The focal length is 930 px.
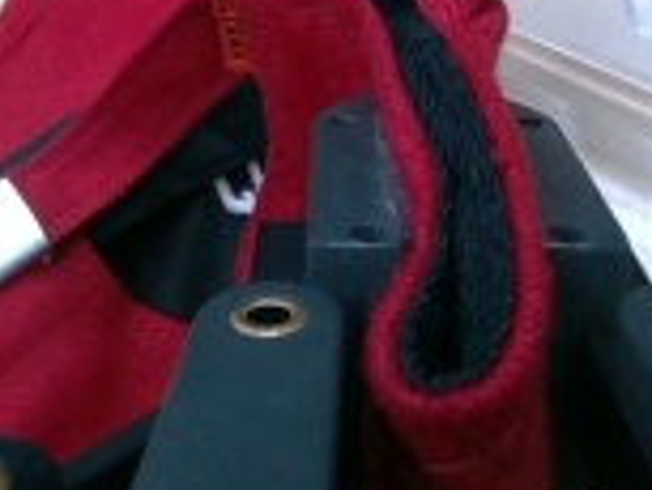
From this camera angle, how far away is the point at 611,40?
0.869ft

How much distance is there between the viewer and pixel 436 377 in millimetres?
77

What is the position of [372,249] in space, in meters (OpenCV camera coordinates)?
(0.004, 0.000, 0.083)

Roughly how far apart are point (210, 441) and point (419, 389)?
18mm

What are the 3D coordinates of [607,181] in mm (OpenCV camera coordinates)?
(79, -18, 258)

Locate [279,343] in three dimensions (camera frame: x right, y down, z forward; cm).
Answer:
(-0.4, 0.7, 7.3)

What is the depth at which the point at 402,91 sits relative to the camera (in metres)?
0.101

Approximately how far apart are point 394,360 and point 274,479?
19 millimetres

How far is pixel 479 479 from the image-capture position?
0.075 m

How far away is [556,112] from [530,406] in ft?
0.708

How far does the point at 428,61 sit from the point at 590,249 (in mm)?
32

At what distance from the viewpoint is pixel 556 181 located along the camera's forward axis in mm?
93

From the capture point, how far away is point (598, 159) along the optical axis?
0.263 metres

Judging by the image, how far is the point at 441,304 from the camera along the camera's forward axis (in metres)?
0.081

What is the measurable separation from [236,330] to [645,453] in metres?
0.032

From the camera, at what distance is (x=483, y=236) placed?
0.083m

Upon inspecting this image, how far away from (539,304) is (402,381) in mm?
13

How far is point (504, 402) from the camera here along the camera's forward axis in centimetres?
7.2
